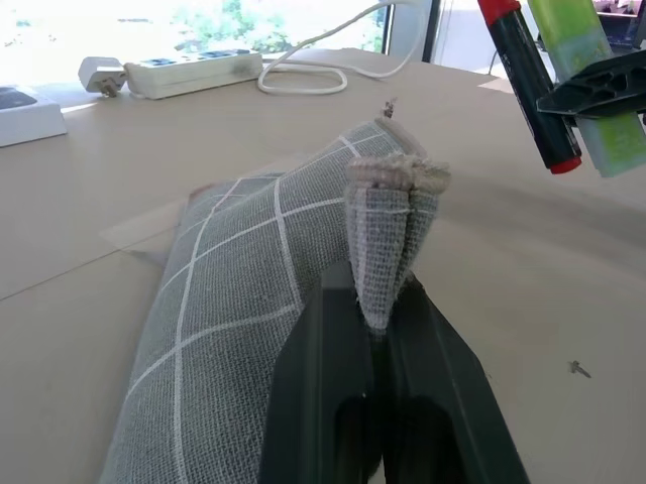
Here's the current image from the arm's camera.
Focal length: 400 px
Operator: What's the length of the vector from the spot at pixel x=144, y=61 to the spot at pixel x=189, y=446? (Unit: inches) No need to be exact. Number only.
Robot: 20
Operator: Distance, the spot at pixel x=507, y=285 to the spot at pixel x=473, y=358? (Unit: inches) No need to be exact. Number only.
Robot: 6
Operator: From the camera, how far is the spot at pixel x=248, y=358? (Unit: inches) No need to be exact. Number only.
Robot: 4
Operator: How much depth separates the spot at pixel x=195, y=388 from the spot at pixel x=144, y=61? (Unit: inches) No need to be exact. Number only.
Robot: 15
